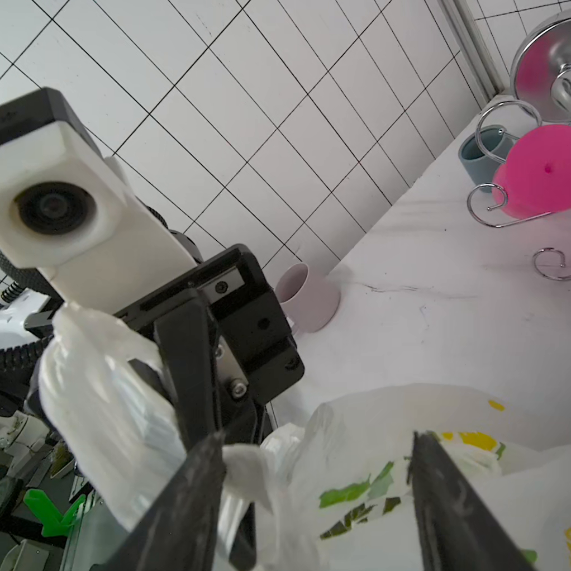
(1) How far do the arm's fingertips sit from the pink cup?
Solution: Around 35.8 centimeters
